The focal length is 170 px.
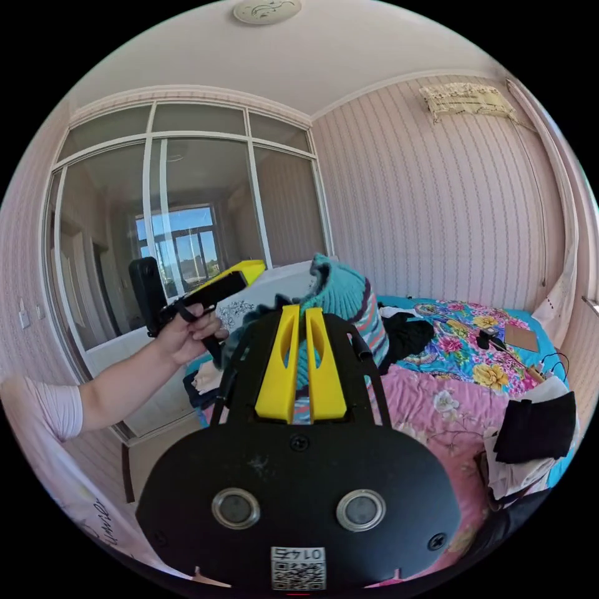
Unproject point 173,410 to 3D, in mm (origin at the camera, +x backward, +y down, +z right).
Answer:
(-1433, 1171, -1415)

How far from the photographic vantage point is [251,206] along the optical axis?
178.4cm

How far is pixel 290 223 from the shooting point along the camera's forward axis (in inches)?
86.03

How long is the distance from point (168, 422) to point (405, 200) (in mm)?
3714

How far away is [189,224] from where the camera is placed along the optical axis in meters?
1.42

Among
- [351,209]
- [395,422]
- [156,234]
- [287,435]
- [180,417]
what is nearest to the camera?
[287,435]

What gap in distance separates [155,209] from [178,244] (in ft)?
1.36

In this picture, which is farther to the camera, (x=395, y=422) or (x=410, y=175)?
(x=410, y=175)

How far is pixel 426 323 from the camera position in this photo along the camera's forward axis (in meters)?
1.22

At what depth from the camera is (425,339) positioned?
43.44 inches

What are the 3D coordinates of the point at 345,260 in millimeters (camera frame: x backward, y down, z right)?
(-2418, -640, 644)

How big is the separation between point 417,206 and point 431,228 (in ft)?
0.96

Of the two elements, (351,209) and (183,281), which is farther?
(351,209)

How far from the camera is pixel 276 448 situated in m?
0.04

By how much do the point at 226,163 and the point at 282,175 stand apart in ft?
2.48

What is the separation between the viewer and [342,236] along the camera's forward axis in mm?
2347

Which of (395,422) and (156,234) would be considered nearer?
(395,422)

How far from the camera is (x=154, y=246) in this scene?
3.871 feet

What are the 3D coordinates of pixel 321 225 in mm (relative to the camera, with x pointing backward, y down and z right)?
(-2423, -1174, 312)

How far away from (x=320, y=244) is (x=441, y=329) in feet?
6.51

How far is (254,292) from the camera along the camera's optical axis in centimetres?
178.5

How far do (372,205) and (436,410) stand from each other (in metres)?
2.18

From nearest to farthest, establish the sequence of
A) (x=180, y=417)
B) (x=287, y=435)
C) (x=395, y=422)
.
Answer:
1. (x=287, y=435)
2. (x=395, y=422)
3. (x=180, y=417)
